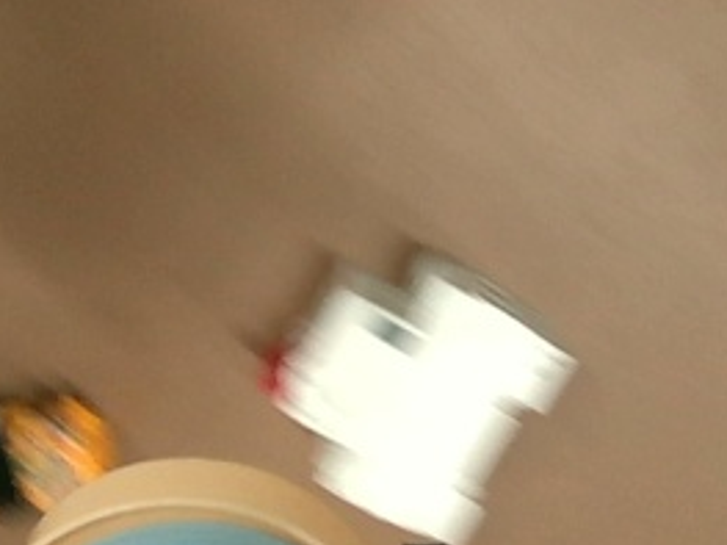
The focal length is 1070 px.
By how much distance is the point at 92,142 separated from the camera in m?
0.343

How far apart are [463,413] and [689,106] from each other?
0.392 feet

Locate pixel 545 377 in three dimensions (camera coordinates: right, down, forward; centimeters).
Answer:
(6.0, 3.5, 36.7)

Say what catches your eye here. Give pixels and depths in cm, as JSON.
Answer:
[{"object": "white block", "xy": [421, 399], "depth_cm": 33.2}]

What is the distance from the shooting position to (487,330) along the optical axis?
0.326 metres

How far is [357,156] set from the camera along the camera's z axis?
0.346 meters

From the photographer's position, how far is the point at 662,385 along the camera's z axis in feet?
1.209

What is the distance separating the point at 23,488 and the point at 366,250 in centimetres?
13.7

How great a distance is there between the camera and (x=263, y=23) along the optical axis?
1.093 feet

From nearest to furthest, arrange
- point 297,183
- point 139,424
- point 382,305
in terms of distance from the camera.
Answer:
point 382,305, point 297,183, point 139,424

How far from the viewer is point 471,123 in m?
0.343

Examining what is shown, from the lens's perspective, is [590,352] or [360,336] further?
[590,352]

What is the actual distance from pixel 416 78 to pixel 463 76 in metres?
0.015

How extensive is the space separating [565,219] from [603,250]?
16 mm

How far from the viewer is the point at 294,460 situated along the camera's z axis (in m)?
0.375

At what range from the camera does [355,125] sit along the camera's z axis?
0.343 meters

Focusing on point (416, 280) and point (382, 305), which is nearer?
point (382, 305)

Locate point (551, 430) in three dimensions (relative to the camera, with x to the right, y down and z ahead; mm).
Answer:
(62, 53, 373)
